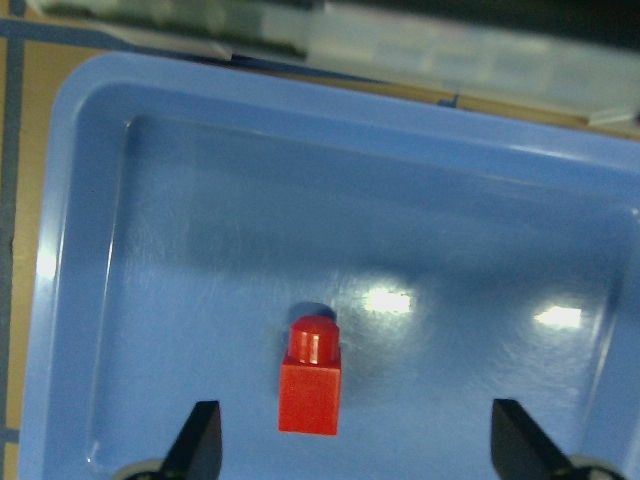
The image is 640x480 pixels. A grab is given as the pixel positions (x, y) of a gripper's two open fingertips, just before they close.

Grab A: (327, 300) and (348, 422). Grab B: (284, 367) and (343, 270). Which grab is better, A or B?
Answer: A

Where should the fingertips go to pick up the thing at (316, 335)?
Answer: [[267, 361], [360, 366]]

